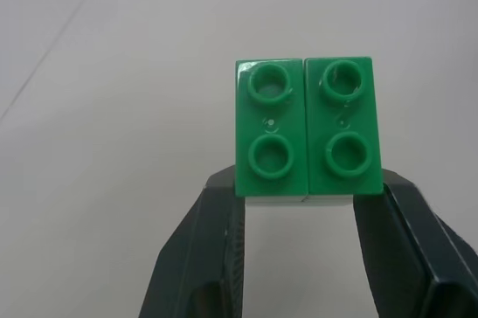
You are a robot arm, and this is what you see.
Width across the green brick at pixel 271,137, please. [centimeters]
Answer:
1.6 centimeters.
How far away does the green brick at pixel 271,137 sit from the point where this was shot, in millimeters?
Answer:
74 millimeters.
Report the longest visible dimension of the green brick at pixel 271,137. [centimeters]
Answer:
3.1 centimeters.
